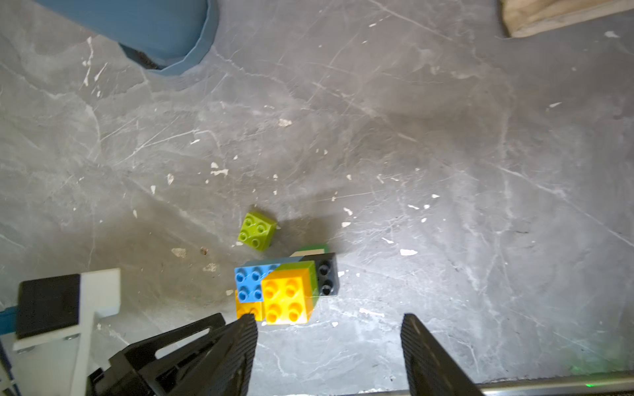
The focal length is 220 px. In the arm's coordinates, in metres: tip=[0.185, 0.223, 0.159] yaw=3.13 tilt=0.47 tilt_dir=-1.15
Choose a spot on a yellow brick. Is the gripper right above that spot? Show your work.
Yellow brick: pixel (287, 290)
Where the gripper would land: (354, 241)
Offset right in the picture: about -0.039 m
Offset up in the picture: about -0.013 m
Picture right, in the arm's axes = (cos(yaw), sin(yaw)) = (cos(3.13), sin(3.13)) = (-1.000, 0.012)
Picture up, in the arm's axes = (-sin(yaw), cos(yaw)) = (-0.012, -1.000)
Move = offset right * picture right + offset up * picture up = -0.039 * (-1.000, 0.012) + (-0.013) * (-0.012, -1.000) = (0.039, 0.013) m
Goal = tip + move = (0.185, 0.223) + (0.039, 0.013) = (0.224, 0.236) m
Length of the move = sqrt(0.039^2 + 0.013^2) = 0.041 m
Lined up (within 0.02 m)? 0.041 >= 0.02, so no
